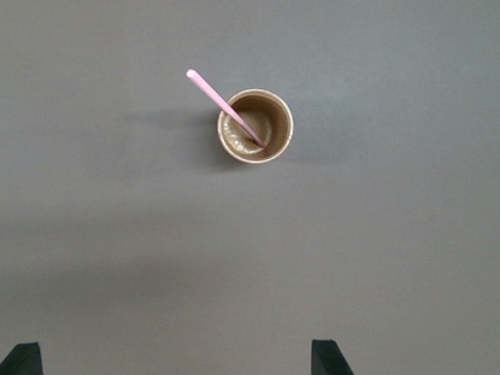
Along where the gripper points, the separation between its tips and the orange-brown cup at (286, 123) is 37.3cm.
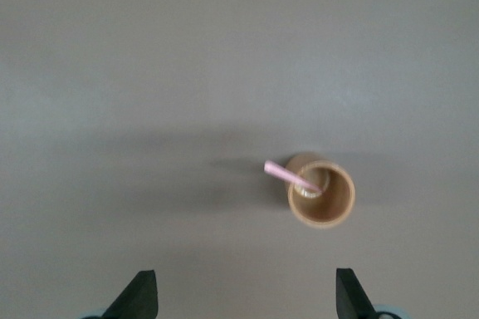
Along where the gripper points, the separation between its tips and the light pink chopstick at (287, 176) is 19.6cm.
